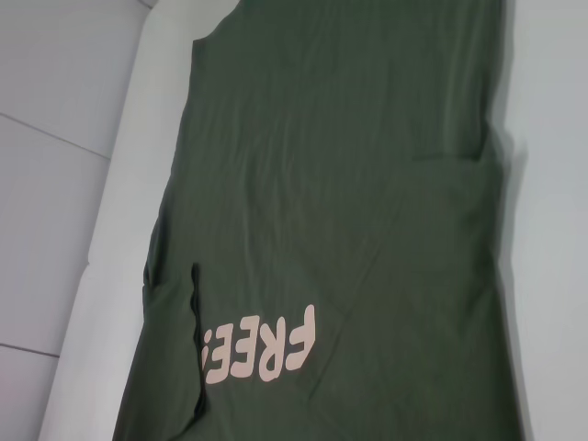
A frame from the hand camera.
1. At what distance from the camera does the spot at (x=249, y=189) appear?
It's 570 millimeters away.
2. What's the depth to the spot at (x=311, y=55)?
It's about 561 millimeters away.
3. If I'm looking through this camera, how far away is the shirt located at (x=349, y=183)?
About 438 millimeters.
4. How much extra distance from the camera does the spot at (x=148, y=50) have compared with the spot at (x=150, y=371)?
Depth difference is 516 millimeters.
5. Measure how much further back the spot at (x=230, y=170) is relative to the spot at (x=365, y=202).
Looks like 209 millimeters.
